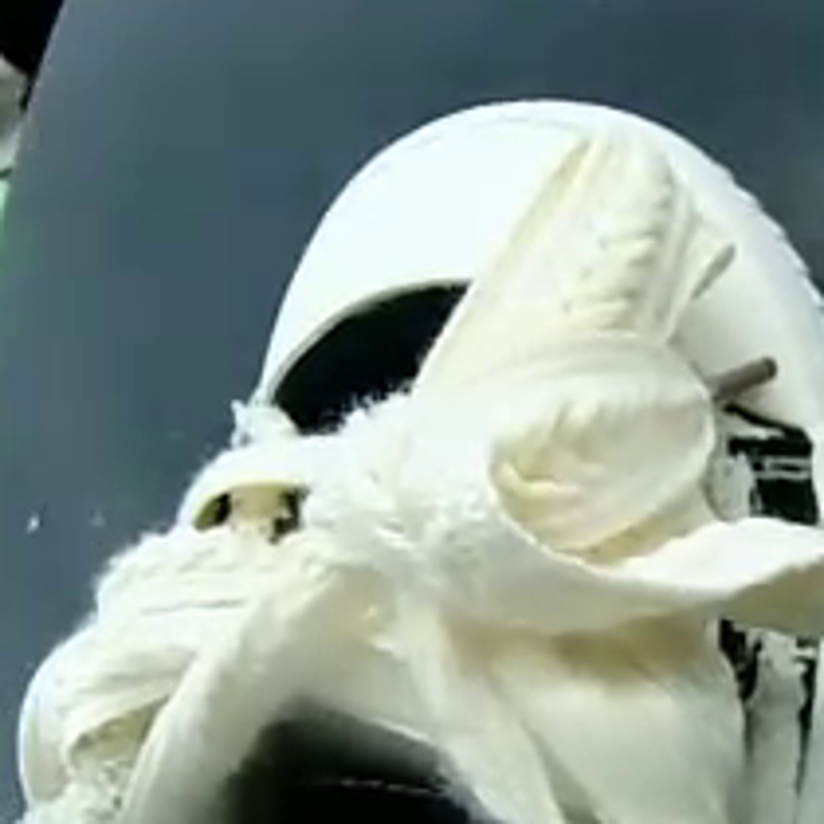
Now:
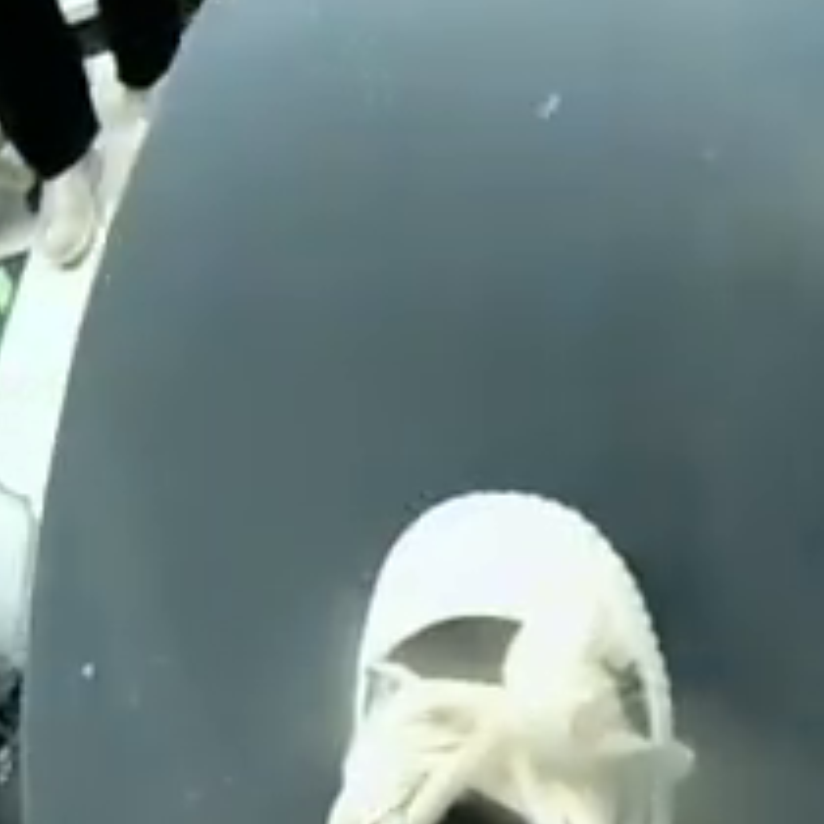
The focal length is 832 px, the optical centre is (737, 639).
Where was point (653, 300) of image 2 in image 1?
out of view
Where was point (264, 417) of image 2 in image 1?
[223, 188]
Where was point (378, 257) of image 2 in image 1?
out of view
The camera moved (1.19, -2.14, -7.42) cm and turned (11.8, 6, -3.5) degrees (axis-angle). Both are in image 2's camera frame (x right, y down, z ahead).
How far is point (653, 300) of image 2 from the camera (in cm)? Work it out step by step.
In image 1: out of view, so can't triangulate
Depth by eye ≈ 30.4 cm
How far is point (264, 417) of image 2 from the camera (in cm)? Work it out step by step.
In image 1: (223, 188)
Lens distortion: too large to triangulate
Depth by eye ≈ 26.6 cm
